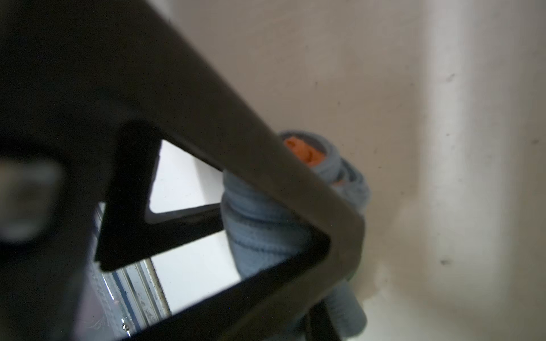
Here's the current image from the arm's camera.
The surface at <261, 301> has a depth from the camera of 3.7 cm.
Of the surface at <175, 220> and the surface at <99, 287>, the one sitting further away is the surface at <99, 287>.
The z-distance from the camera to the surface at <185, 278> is 16.8 cm.
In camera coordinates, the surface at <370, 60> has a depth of 7.5 cm.
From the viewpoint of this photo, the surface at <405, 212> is 8.6 cm away.
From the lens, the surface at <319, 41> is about 8.0 cm away.
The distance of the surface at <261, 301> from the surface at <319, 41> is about 8.7 cm.
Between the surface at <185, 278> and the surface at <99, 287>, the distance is 16.1 cm.
